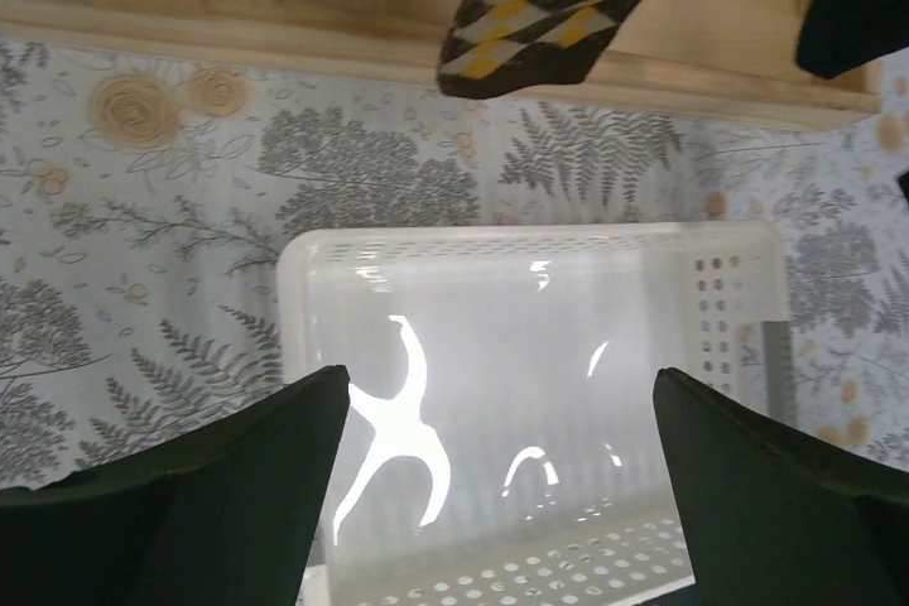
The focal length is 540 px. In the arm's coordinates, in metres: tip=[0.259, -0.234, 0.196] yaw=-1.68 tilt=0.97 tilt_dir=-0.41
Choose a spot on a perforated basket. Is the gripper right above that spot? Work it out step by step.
Perforated basket: at (505, 331)
Going straight down, the gripper lands at: (379, 349)
Gap right in the picture: about 0.080 m
Gap up in the picture: about 0.012 m
Picture right, in the arm's axes = (cos(yaw), sin(yaw)) = (cos(-1.68), sin(-1.68)) = (-0.109, -0.994)
Picture up, in the arm's axes = (-sin(yaw), cos(yaw)) = (0.994, -0.109)
Move = gap right * picture right + gap up * picture up = 0.080 * (-0.109, -0.994) + 0.012 * (0.994, -0.109) = (0.003, -0.081) m
Target = tip + move = (0.259, -0.234) + (0.003, -0.081) = (0.262, -0.315) m
Distance to move = sqrt(0.003^2 + (-0.081)^2) = 0.081 m
Lined up (within 0.02 m)? 0.081 >= 0.02, so no
